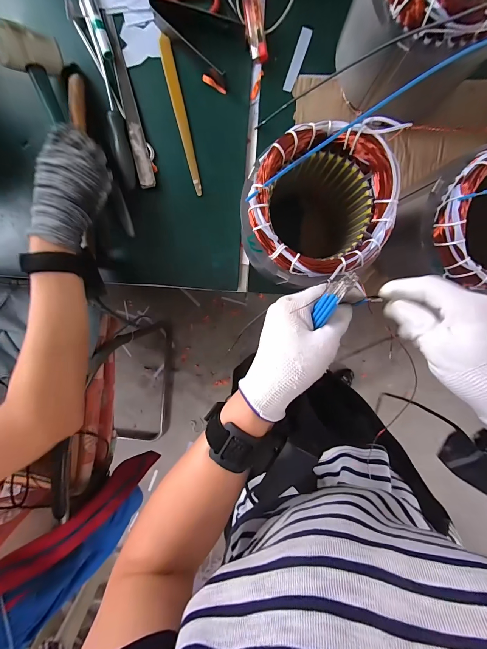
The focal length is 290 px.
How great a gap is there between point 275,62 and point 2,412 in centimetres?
54.9

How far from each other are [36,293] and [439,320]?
40.6 cm

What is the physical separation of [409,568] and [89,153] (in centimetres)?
50.4

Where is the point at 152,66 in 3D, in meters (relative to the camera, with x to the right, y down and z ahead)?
(-0.130, -0.370, 0.411)

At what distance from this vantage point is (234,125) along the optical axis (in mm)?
417

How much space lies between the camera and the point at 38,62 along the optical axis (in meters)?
0.37

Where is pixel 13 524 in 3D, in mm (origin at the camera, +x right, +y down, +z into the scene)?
(-501, 437, 626)

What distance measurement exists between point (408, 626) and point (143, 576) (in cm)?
18.6

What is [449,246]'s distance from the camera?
275 millimetres

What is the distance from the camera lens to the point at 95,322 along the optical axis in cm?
69.9

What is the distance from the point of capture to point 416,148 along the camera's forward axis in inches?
16.00

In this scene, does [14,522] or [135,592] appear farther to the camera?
[14,522]

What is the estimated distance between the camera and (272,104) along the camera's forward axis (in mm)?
408

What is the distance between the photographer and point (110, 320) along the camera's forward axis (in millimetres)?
749

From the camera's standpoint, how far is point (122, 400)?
1.27 metres

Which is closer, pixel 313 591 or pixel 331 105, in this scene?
pixel 313 591

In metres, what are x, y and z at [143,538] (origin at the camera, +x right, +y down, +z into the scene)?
(-0.086, 0.183, 0.245)

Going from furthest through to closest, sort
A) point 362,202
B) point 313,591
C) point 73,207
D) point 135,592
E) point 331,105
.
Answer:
point 331,105, point 73,207, point 362,202, point 135,592, point 313,591

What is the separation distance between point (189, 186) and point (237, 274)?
14.7cm

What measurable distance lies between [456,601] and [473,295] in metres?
0.20

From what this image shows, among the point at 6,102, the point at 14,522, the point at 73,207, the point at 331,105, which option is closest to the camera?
the point at 73,207

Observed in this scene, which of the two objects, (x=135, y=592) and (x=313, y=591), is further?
(x=135, y=592)

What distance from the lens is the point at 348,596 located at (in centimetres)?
16.0
